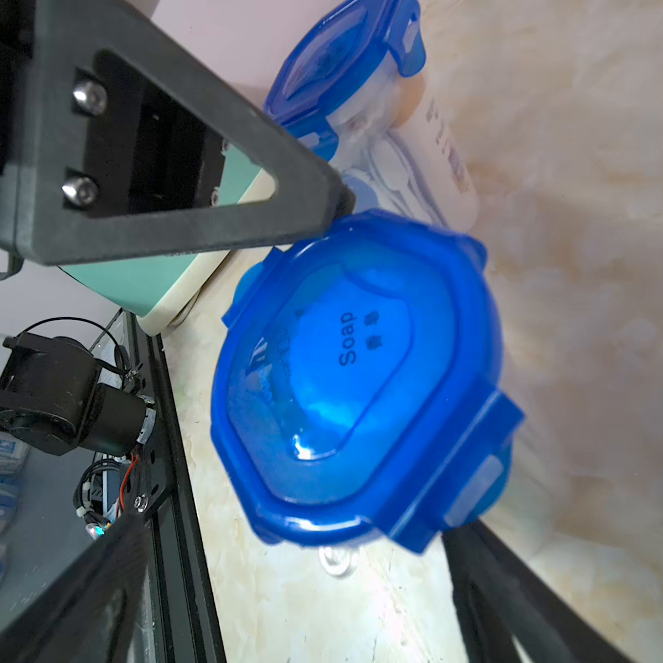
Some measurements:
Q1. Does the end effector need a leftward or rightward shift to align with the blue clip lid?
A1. right

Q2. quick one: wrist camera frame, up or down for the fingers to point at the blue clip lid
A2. up

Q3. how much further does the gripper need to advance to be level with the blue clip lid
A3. 0.009 m

